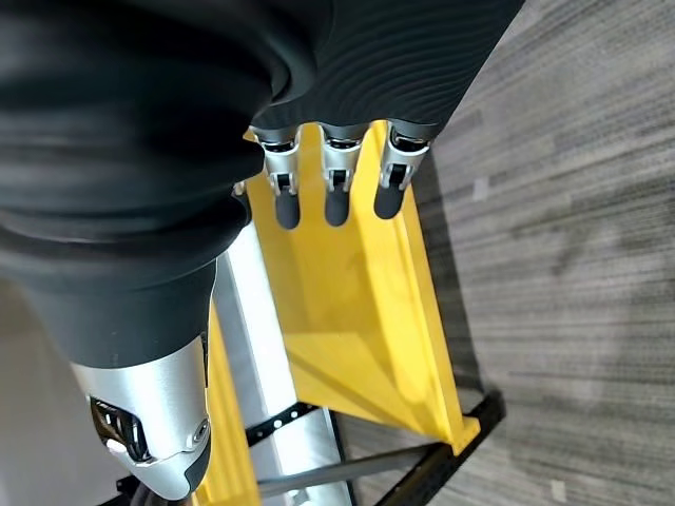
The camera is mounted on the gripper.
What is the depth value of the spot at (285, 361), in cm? 80.9
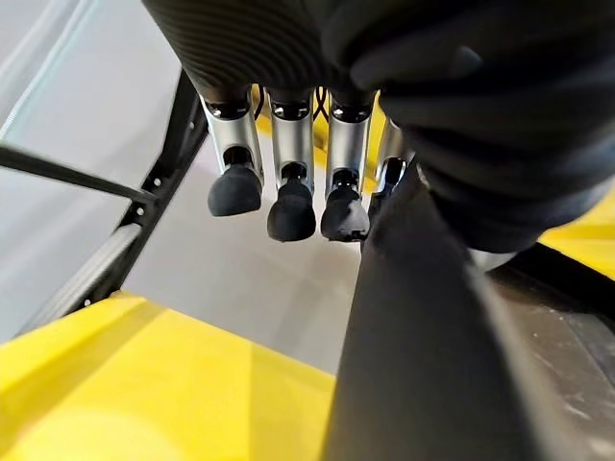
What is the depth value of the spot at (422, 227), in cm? 8.5
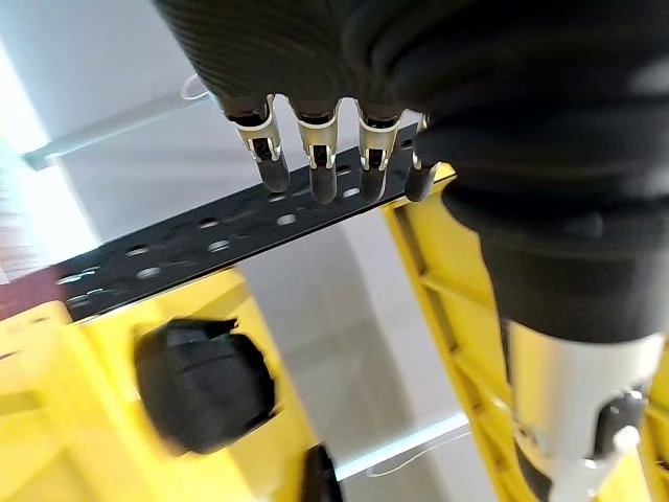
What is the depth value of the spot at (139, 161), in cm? 86.1
